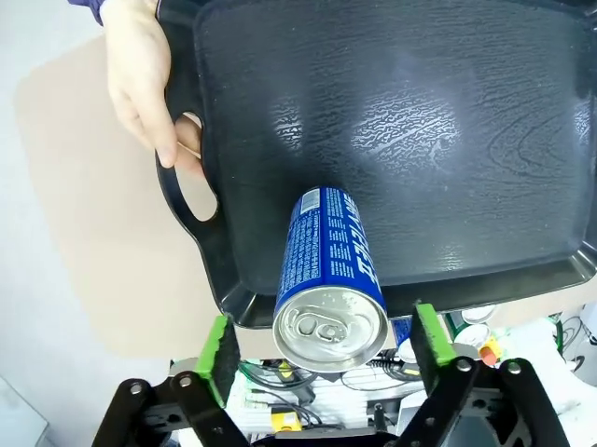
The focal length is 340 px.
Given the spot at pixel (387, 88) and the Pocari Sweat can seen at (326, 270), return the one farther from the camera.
The spot at pixel (387, 88)

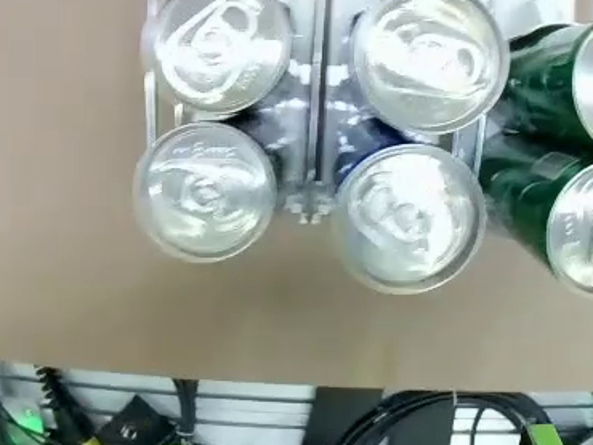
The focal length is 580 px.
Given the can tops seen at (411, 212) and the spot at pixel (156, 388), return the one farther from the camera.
The spot at pixel (156, 388)

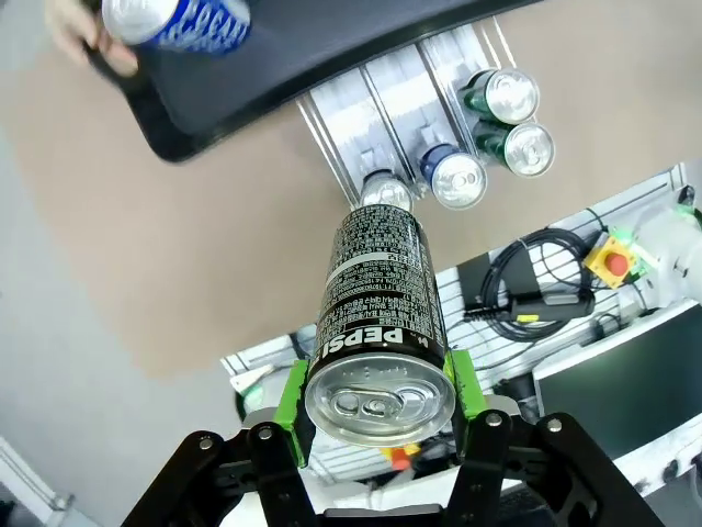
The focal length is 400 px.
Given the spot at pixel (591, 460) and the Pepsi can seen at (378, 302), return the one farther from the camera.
The Pepsi can seen at (378, 302)

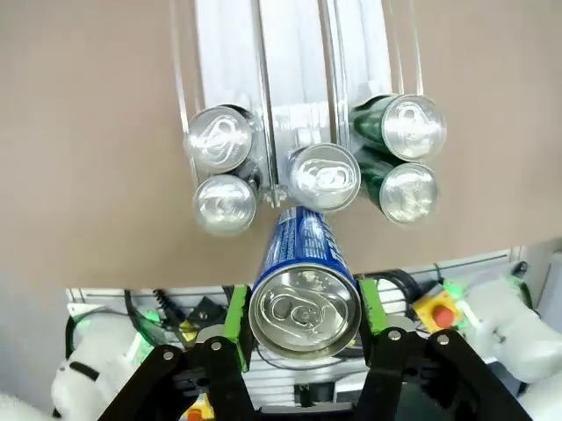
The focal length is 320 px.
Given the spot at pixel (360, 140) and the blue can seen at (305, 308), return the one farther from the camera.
The spot at pixel (360, 140)

